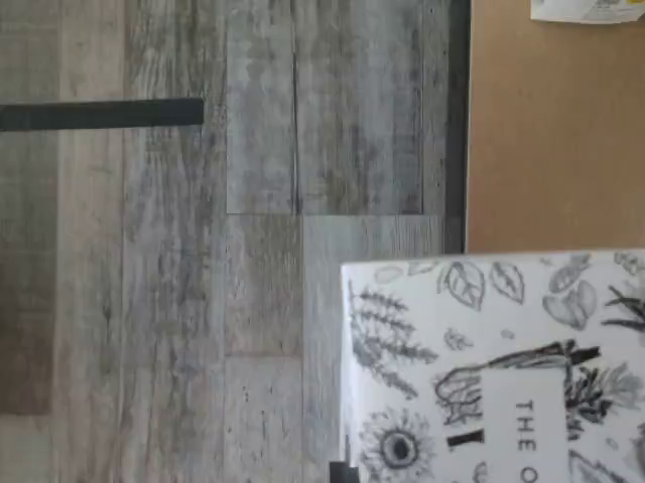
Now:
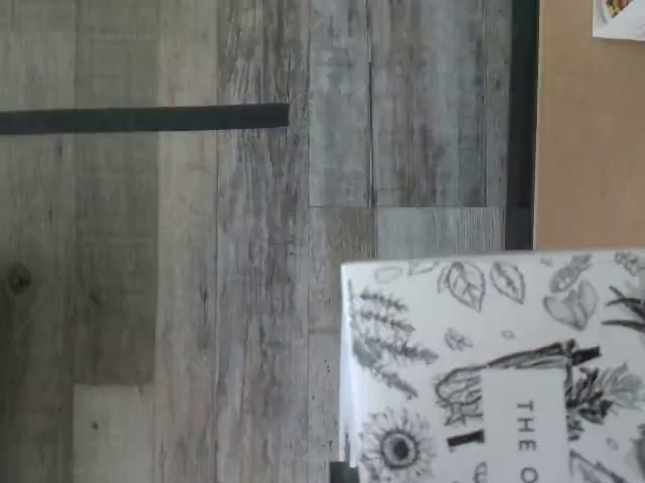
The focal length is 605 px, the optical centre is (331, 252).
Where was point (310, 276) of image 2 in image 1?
[228, 292]
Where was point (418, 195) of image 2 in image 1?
[348, 202]
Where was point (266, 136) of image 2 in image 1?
[178, 135]
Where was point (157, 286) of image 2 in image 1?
[55, 303]
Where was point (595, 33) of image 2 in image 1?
[533, 15]
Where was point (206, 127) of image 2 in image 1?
[111, 125]
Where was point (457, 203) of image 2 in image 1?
[391, 211]
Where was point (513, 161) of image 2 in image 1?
[453, 164]
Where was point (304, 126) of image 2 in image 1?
[221, 124]
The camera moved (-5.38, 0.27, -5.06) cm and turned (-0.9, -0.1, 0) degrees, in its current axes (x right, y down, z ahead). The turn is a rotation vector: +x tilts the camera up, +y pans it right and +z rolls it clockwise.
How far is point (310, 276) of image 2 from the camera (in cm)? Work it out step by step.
Same point in image 1: (228, 292)
Lens distortion: small
Without the rotation = (228, 292) rotated by (0.9, 0.1, 0) degrees = (229, 282)
Shift in x = 229 - 310 = -81 px
Pixels from centre = 229 - 331 = -102 px
Depth = (focal length * move right - pixels from centre * move ahead) / shift = (605 * (-5.38) - (-102) * (-5.06)) / (-81) = (-3254.9 - 516.12) / (-81) = -3771.02 / (-81) = 46.6 cm
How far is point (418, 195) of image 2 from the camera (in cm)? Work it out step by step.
Same point in image 1: (348, 202)
Lens distortion: small
Without the rotation = (348, 202) rotated by (0.9, 0.1, 0) degrees = (349, 192)
Shift in x = 349 - 418 = -69 px
Pixels from centre = 349 - 331 = 18 px
Depth = (focal length * move right - pixels from centre * move ahead) / shift = (605 * (-5.38) - 18 * (-5.06)) / (-69) = (-3254.9 - (-91.08)) / (-69) = -3163.82 / (-69) = 45.9 cm
